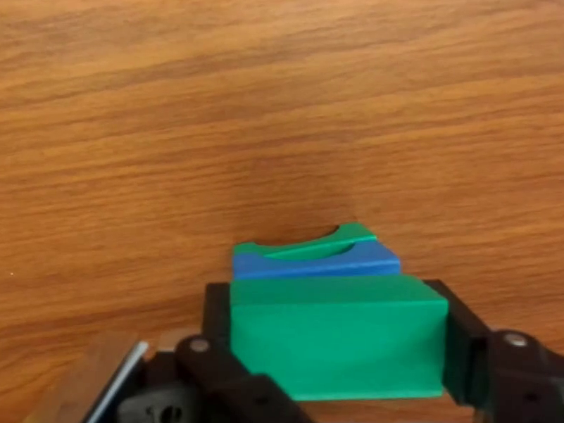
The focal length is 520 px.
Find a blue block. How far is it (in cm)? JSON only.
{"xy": [332, 266], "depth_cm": 19.3}
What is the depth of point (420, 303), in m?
0.14
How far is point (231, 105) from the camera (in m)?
0.22
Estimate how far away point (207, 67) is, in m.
0.22
